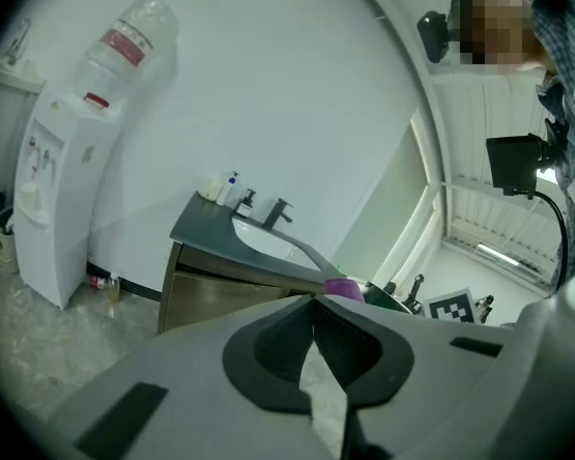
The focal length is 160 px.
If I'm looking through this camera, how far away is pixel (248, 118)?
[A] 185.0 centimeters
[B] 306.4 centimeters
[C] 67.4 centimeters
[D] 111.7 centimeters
[C]
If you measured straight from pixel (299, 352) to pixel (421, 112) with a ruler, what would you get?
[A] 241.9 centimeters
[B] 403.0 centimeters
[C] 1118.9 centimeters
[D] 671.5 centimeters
[A]
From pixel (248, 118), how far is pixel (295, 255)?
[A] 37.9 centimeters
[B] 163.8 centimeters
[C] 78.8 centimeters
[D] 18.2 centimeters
[C]
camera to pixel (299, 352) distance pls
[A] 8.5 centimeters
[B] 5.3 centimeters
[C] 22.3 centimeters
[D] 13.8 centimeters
[A]
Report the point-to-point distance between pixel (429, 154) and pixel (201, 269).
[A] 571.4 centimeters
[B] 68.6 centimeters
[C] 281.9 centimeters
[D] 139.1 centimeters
[C]
